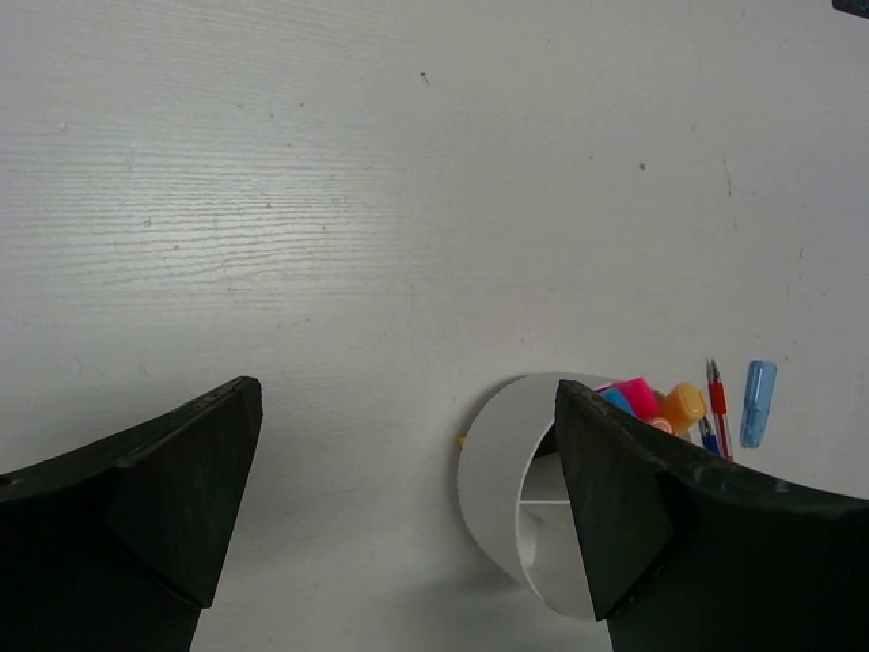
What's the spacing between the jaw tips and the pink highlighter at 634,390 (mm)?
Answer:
204 mm
